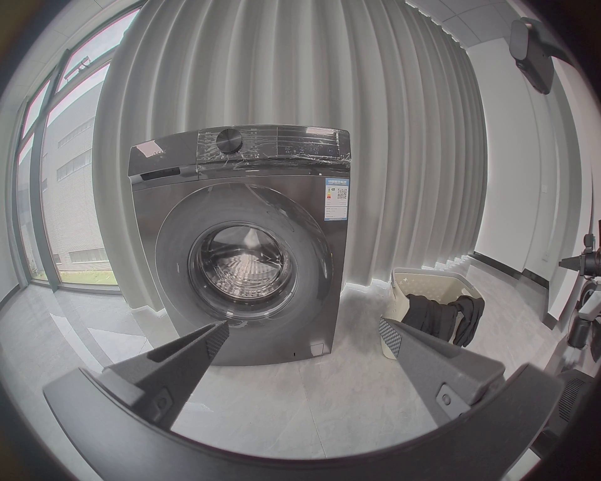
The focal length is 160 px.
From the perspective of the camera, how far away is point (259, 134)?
0.325 m

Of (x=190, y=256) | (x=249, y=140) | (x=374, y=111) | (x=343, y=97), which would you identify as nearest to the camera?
(x=249, y=140)

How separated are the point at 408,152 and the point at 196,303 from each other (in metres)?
1.300

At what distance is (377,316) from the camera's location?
0.840 meters

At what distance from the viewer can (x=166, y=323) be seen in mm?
721

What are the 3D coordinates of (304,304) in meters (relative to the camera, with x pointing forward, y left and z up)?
(0.444, -0.013, -0.182)

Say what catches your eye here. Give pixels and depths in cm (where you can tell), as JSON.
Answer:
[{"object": "washing machine", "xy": [241, 250], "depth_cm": 45.6}, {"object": "window", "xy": [62, 188]}]

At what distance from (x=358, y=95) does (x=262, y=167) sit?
87.1 cm

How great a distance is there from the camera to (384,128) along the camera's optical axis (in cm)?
76.1

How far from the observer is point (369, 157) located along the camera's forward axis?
0.854 metres

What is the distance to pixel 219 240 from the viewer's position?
1.403 ft

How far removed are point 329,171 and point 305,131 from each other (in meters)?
0.116

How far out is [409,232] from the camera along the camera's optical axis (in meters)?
1.073

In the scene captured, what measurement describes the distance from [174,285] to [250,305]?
236 mm

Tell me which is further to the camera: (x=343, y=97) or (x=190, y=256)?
(x=343, y=97)

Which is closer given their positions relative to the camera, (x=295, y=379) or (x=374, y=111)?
(x=295, y=379)

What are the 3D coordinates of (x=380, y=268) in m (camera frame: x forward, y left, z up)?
(1.120, -0.591, -0.210)

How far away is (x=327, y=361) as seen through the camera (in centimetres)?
59.8
